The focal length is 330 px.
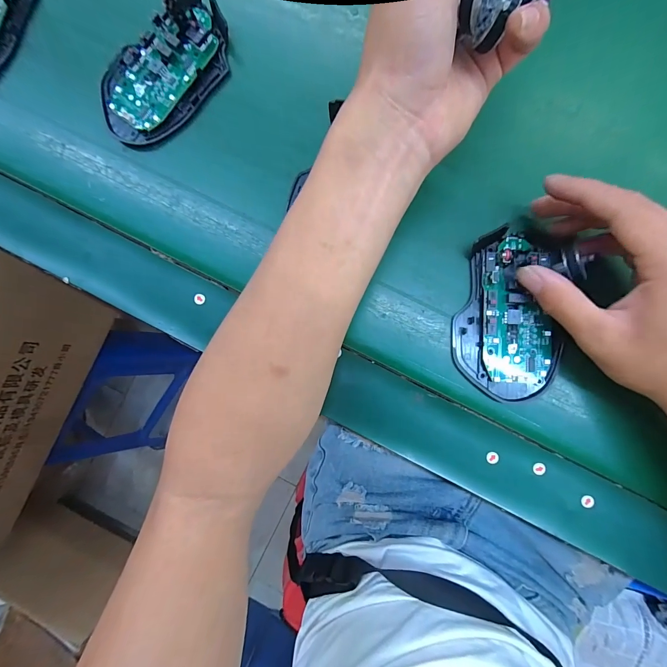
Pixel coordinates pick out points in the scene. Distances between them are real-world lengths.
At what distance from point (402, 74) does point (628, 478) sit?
284 mm

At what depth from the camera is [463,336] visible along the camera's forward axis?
0.233 m

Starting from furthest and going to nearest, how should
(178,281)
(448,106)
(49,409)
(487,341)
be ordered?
(49,409) > (178,281) > (487,341) > (448,106)

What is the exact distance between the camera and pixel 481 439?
0.226 metres

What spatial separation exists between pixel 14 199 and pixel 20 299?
0.707 feet

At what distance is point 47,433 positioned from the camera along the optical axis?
0.553 m

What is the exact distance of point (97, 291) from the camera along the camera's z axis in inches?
9.96

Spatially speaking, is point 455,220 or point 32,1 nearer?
point 455,220

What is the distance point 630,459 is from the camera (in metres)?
0.217

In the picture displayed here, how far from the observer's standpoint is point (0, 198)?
0.273 metres

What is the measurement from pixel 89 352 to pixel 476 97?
0.628 meters

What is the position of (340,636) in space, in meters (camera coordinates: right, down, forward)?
(0.008, 0.281, 0.293)

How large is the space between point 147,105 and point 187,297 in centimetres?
14.6

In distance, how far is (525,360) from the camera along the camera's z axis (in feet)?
0.726

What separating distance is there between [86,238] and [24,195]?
0.062m

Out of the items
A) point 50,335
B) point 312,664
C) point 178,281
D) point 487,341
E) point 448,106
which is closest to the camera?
point 448,106

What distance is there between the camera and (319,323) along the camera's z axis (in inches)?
7.16

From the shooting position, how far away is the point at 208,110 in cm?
26.7

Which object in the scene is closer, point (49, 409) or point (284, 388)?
point (284, 388)

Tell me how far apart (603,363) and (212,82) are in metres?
0.331

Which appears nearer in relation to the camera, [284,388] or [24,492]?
[284,388]

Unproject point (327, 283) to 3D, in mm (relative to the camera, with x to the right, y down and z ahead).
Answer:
(-2, -25, 177)

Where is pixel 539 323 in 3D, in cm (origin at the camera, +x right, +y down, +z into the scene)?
(14.1, -0.6, 22.2)
